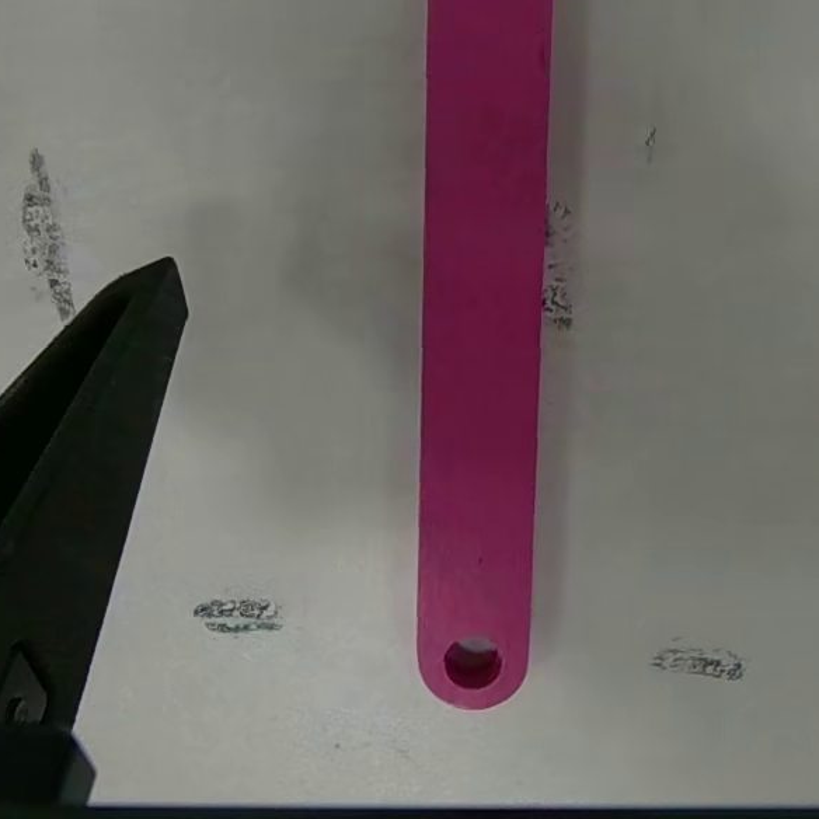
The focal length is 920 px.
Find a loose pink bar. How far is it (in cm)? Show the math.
Pixel: (481, 274)
Endpoints: (423, 281), (545, 284)
Size in pixels = sqrt((545 - 423)**2 + (284 - 281)**2) = 122 px
Actual size ~ 1.8 cm
Depth = focal length * actual size / size in pixels = 920 * 1.8 / 122 = 13.6 cm
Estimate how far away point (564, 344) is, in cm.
14.3
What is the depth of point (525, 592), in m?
0.143
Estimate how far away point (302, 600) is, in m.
0.151
